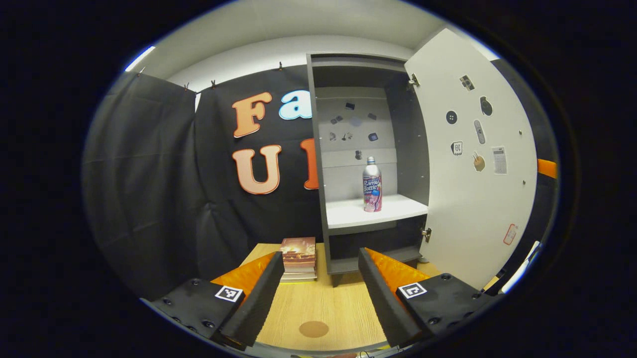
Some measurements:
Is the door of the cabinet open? Yes, it is open.
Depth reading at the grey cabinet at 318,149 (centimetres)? The camera is 40.7 centimetres from the grey cabinet at 318,149.
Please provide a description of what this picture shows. A wide-angle view past two gripper fingers shows an open dark cabinet with a bottle on its white shelf, a stack of books on a wooden surface, and black curtains bearing large colourful letters.
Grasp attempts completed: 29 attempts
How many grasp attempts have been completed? A total of 29 grasp attempts have been completed.
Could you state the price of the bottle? The price of the bottle cannot be determined from the photo.
